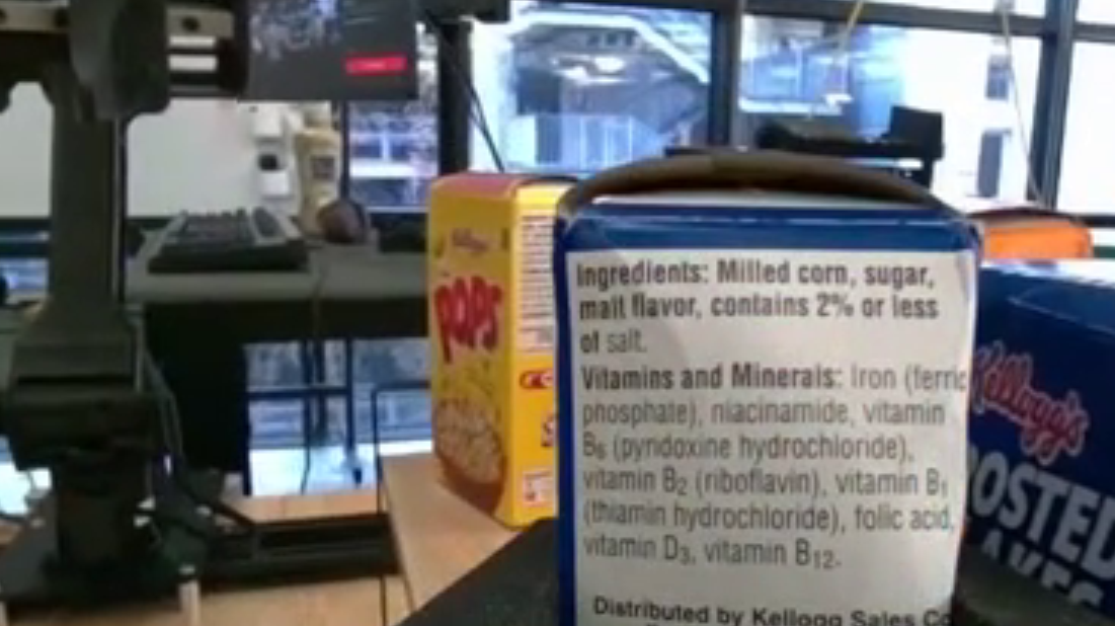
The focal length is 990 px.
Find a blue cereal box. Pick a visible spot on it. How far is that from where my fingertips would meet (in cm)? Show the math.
Where the fingertips would meet: pixel (740, 553), depth ~ 10.9 cm
Blue cereal box: pixel (764, 554), depth ~ 8.6 cm
Ahead = object depth - fingertip depth = 8.6 - 10.9 = -2.3 cm
Right of the fingertips ~ 0.0 cm
Down from the fingertips ~ -0.4 cm
Distance = sqrt(ahead**2 + right**2 + down**2) = sqrt((-2.3)**2 + 0.0**2 + (-0.4)**2) = 2.3 cm
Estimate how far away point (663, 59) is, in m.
3.61
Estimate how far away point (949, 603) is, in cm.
8.5
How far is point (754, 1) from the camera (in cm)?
367.8
